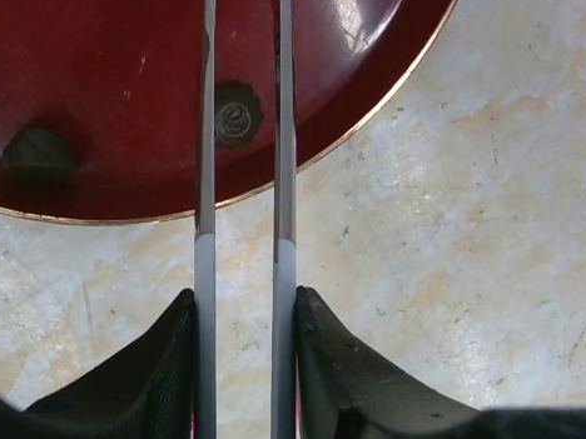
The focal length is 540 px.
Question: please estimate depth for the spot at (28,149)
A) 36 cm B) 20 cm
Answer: B) 20 cm

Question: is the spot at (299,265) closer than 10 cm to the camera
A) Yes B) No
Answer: B) No

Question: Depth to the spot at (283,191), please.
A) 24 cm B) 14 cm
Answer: B) 14 cm

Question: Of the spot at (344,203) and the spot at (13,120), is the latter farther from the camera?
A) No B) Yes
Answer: A) No

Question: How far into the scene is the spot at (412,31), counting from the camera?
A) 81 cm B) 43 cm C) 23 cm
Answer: C) 23 cm

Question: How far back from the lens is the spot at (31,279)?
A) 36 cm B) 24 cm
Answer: B) 24 cm

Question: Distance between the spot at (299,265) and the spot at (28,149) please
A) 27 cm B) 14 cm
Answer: B) 14 cm

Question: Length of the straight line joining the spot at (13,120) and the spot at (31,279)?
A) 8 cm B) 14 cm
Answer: A) 8 cm

